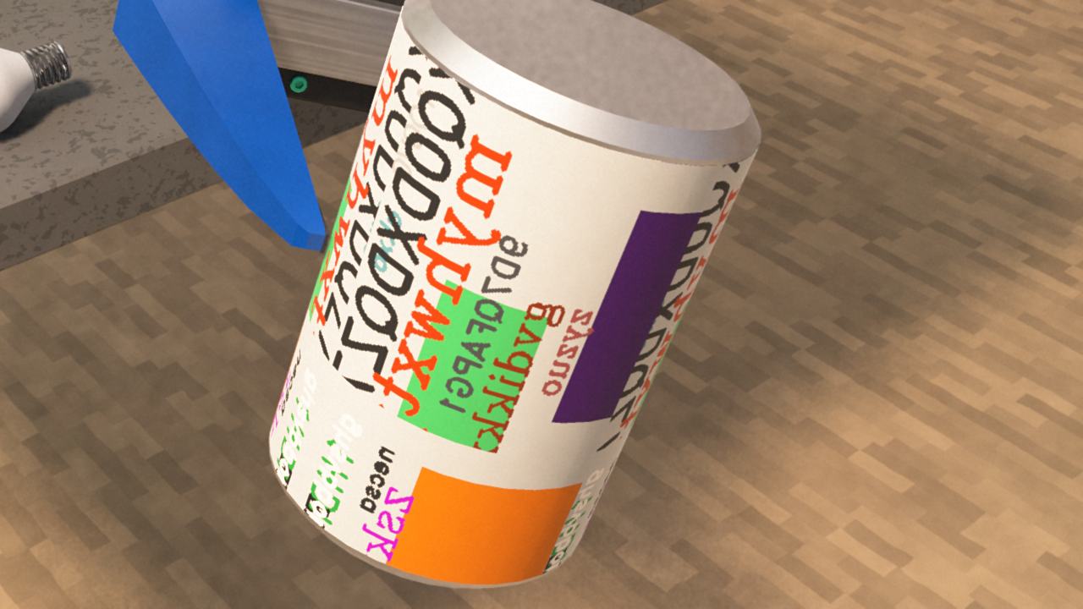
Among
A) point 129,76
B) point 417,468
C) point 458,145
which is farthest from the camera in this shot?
point 129,76

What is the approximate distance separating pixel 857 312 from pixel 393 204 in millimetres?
1641

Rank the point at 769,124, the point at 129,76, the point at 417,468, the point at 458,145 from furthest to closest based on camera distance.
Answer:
the point at 769,124
the point at 129,76
the point at 417,468
the point at 458,145

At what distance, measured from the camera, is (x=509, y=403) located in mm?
274

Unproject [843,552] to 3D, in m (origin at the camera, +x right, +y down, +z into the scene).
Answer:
(0.318, 0.261, 1.516)

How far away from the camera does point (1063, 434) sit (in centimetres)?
166.6

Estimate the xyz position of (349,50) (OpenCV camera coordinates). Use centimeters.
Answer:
(-5.3, -7.0, 39.8)

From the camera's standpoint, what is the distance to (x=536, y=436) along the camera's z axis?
280mm

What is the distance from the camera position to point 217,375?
174.4cm

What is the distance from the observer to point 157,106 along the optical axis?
2.007 ft

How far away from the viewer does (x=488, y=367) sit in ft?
0.885

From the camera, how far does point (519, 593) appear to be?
1.469 meters

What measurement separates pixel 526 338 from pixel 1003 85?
223.3 centimetres

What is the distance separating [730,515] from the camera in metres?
1.559

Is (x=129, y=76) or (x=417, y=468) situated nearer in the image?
(x=417, y=468)

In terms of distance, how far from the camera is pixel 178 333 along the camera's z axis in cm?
180.8

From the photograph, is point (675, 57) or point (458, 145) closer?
point (458, 145)

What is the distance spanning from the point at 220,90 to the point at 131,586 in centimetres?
124.8

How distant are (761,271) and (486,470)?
1670 millimetres

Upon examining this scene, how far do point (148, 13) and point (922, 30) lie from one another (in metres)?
2.313

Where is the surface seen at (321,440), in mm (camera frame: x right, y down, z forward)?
(-45, 27, 291)

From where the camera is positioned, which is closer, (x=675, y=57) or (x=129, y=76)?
(x=675, y=57)

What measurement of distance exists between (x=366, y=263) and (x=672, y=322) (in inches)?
2.42
